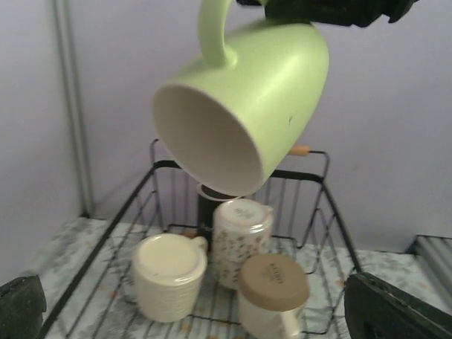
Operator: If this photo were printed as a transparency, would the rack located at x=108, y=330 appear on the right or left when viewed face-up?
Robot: left
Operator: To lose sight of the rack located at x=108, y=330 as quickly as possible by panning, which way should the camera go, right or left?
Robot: right
